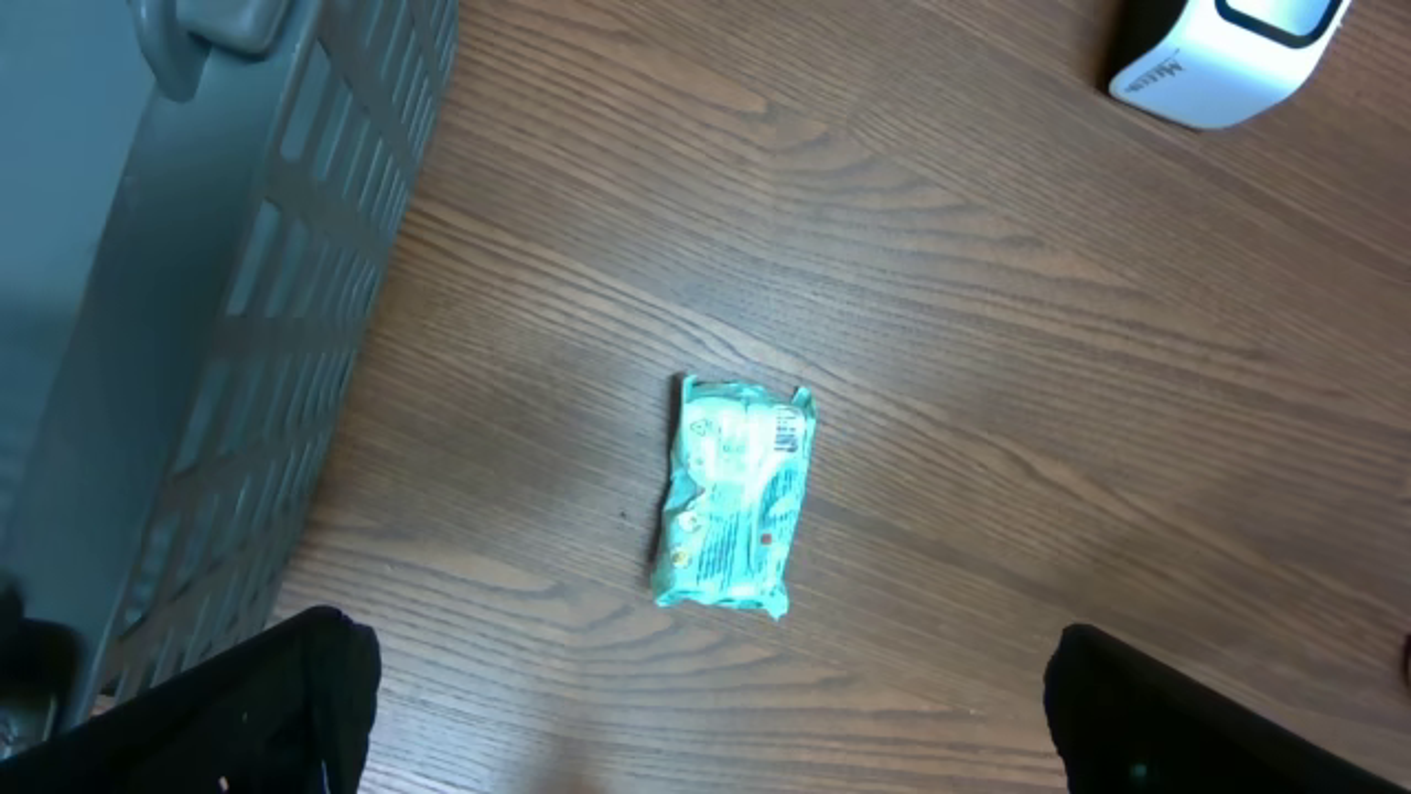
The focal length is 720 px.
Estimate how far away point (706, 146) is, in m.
0.385
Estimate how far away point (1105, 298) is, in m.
0.439
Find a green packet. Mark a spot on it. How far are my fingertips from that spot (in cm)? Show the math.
Where the fingertips would meet: pixel (700, 652), depth ~ 9.5 cm
Green packet: pixel (741, 448), depth ~ 37.6 cm
Ahead = object depth - fingertip depth = 37.6 - 9.5 = 28.1 cm
Right of the fingertips ~ 1.9 cm
Down from the fingertips ~ -0.8 cm
Distance = sqrt(ahead**2 + right**2 + down**2) = sqrt(28.1**2 + 1.9**2 + (-0.8)**2) = 28.2 cm
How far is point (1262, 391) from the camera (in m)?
0.466
